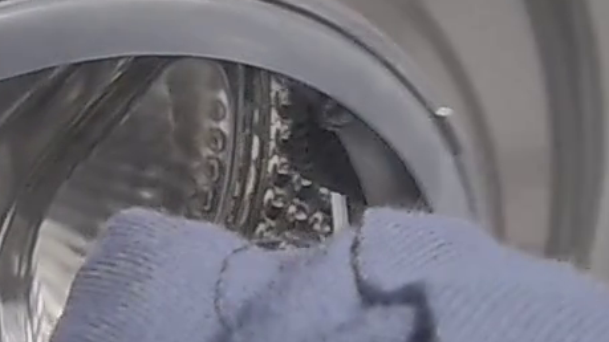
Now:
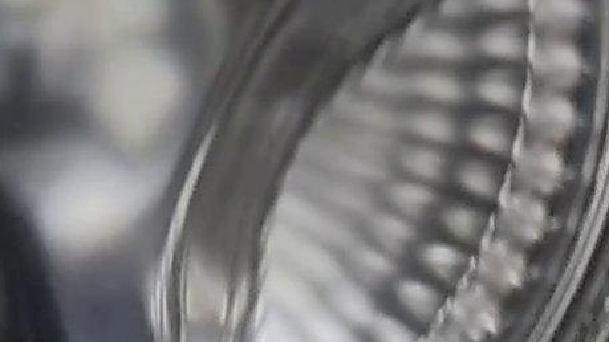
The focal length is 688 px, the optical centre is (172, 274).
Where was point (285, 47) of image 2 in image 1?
[35, 182]
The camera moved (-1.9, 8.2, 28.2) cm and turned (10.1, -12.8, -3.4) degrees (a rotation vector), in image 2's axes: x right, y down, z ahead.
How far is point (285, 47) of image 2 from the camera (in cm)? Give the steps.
In image 1: (35, 182)
Lens distortion: too large to triangulate
Depth by eye ≈ 18.8 cm
